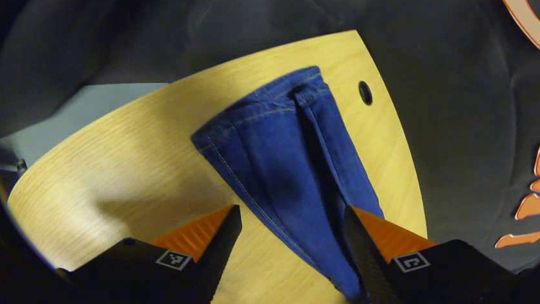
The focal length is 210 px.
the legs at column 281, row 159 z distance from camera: 8.0 inches
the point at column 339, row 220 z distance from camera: 9.8 inches
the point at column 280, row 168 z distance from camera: 8.0 inches
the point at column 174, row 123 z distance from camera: 5.9 inches
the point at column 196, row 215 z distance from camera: 6.1 inches
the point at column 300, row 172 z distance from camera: 8.5 inches
